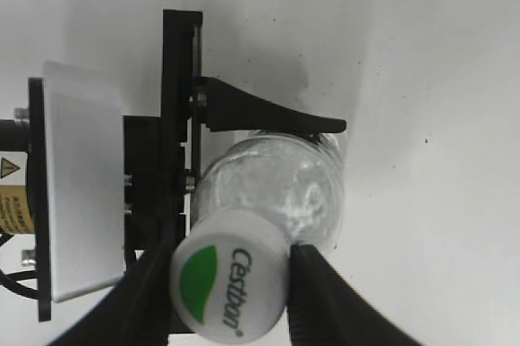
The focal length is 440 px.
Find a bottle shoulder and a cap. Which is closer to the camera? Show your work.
Bottle shoulder: at (278, 179), depth ≈ 16.8 cm
Cap: at (229, 287), depth ≈ 10.8 cm
Depths: 10.8 < 16.8
Closer to the camera: cap
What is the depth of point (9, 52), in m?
0.301
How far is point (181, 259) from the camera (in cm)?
10.9
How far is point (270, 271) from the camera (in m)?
0.107
